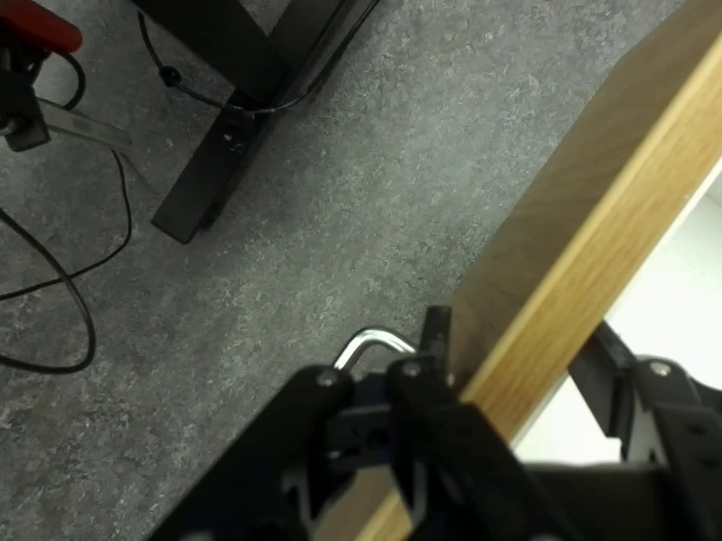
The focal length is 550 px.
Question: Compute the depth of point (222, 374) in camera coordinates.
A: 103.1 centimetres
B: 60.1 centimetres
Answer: A

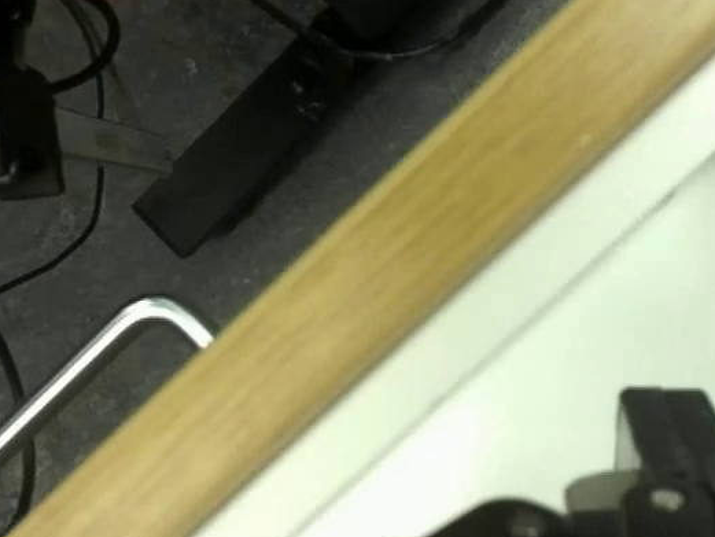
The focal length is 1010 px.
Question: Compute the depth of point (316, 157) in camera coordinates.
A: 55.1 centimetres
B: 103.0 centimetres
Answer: B

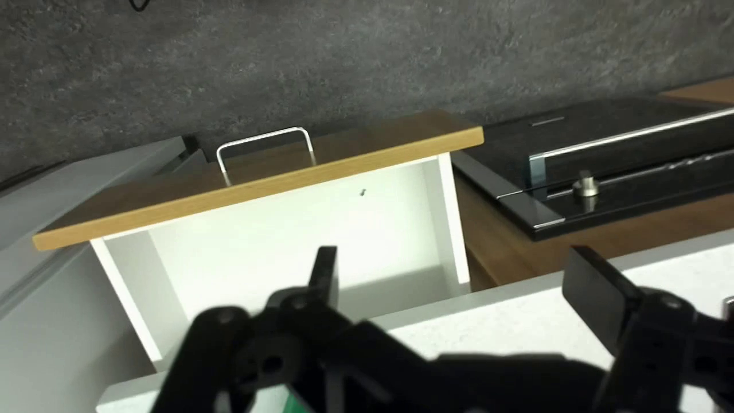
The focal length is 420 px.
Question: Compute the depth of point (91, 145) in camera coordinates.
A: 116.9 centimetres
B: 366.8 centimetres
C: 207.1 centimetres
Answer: A

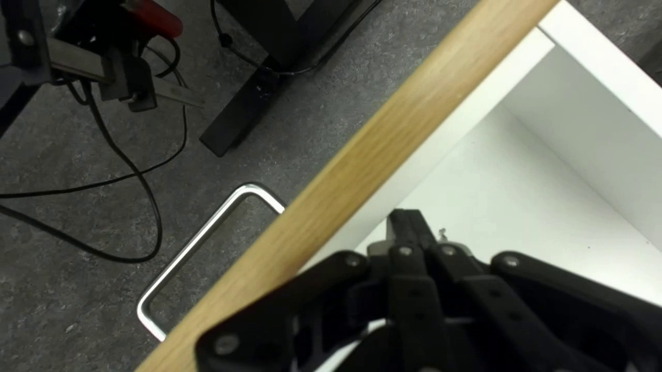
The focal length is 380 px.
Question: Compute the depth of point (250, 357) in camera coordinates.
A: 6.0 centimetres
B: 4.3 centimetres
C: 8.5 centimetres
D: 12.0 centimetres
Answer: C

